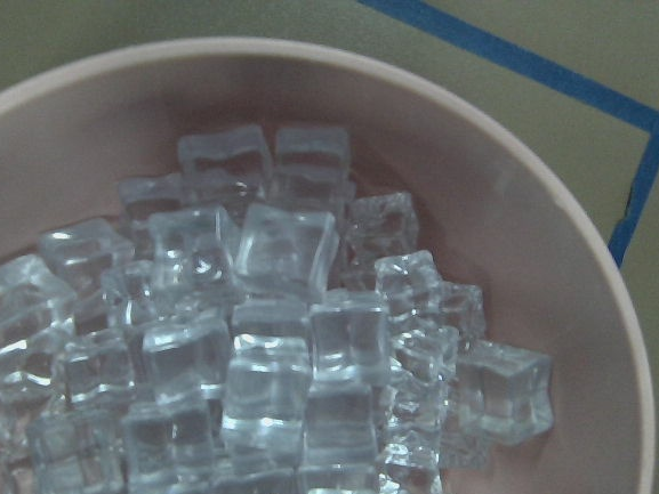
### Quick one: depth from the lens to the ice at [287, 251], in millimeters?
Roughly 144 mm.

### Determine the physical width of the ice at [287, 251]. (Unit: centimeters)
Roughly 2.6 cm.

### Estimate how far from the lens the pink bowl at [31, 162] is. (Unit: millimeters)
Roughly 124 mm.

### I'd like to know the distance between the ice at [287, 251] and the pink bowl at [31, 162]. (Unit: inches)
Roughly 2.6 in.

